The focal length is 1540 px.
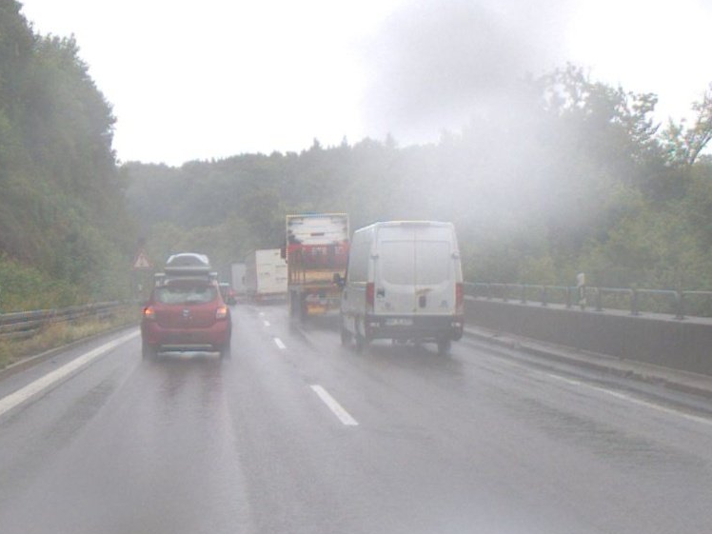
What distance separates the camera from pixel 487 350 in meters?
30.1

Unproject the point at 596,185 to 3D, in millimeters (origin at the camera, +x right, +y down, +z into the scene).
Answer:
(9001, -2959, 59176)

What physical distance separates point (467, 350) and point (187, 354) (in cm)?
559

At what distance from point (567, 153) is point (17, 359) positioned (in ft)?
115

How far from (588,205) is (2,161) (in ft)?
105

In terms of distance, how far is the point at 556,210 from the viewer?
56.1m

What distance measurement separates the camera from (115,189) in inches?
3097

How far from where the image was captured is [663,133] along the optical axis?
72.7m

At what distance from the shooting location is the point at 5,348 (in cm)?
2754

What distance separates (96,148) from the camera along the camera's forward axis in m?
78.5

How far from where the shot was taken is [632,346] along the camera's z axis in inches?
1027

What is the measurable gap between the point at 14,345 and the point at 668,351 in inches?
490

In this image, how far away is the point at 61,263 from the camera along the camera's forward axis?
77.9m

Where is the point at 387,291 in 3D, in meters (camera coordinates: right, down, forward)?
(0.60, 0.46, 30.03)

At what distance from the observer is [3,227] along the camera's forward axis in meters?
71.3

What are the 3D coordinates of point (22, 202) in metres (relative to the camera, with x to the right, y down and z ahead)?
(-16.21, -3.02, 73.64)

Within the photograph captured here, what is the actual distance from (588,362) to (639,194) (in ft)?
106
